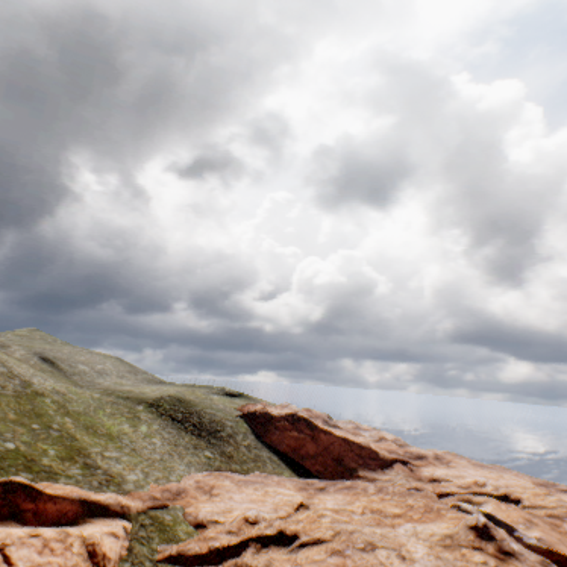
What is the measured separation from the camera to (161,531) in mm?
49108

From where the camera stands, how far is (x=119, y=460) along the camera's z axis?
197ft

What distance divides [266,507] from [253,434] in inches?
1065

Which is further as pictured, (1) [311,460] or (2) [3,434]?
(1) [311,460]

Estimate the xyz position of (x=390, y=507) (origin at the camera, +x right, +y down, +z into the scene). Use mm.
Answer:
(11936, 26021, 64872)

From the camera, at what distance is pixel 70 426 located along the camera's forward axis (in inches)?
2502

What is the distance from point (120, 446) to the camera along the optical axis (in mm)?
64018

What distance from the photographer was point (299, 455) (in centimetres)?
8362

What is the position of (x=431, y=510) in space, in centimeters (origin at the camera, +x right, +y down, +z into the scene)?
(1658, 2599, 6470)

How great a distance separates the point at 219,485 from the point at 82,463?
53.3ft

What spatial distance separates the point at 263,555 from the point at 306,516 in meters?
10.6

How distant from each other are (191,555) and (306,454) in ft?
128

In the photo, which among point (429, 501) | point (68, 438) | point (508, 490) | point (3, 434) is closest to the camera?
point (3, 434)

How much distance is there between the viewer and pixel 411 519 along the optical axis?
6256 cm

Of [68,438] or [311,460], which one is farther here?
[311,460]

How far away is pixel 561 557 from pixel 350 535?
26.1 meters

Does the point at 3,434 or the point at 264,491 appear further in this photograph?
the point at 264,491

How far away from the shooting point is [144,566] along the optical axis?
44394mm

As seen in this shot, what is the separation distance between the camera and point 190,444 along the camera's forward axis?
71.6m

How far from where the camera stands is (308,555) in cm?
4455

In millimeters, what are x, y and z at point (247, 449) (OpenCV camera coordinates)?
(-6200, 24321, 77466)

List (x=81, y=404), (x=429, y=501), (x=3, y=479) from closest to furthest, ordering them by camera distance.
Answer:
(x=3, y=479) < (x=429, y=501) < (x=81, y=404)

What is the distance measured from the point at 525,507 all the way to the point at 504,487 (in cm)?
546
